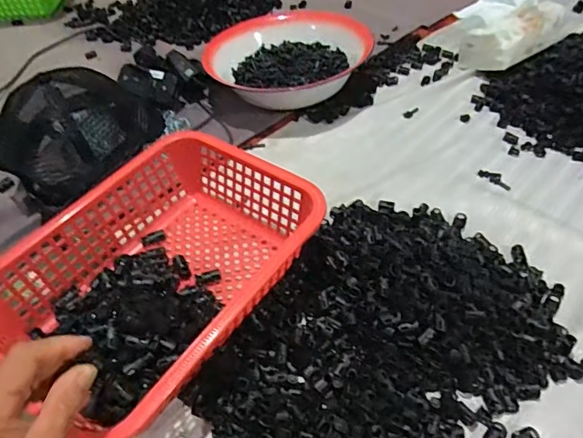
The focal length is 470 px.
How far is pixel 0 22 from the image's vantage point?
0.930 meters

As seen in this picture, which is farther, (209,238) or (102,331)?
(209,238)

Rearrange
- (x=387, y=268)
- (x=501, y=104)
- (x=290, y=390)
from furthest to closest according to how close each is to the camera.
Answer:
(x=501, y=104) → (x=387, y=268) → (x=290, y=390)

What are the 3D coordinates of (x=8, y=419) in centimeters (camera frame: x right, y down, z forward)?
(-15.3, 10.9, 25.2)

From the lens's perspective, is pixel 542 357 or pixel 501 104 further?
pixel 501 104

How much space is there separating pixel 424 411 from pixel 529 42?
598 millimetres

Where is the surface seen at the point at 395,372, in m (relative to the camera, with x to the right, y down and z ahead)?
(0.089, 0.130, 0.398)

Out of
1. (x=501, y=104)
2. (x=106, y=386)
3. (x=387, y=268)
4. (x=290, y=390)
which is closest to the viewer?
(x=106, y=386)

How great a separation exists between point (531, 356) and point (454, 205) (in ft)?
0.659

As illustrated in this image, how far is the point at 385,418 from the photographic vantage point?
38.3cm

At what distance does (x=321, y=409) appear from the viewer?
0.396 m

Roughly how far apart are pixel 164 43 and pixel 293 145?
1.278 ft

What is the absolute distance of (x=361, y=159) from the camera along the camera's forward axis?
62.7cm

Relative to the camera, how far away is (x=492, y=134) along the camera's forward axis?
651 mm

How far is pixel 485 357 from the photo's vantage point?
412mm

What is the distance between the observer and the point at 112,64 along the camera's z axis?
0.834 m

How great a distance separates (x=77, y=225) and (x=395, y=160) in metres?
0.395

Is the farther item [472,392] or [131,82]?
[131,82]

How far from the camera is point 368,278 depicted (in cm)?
45.5

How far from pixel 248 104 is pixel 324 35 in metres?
0.192

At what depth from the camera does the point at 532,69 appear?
700 millimetres

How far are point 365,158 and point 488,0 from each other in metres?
0.385

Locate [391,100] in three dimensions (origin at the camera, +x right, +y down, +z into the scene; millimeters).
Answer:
(152, -180, 715)
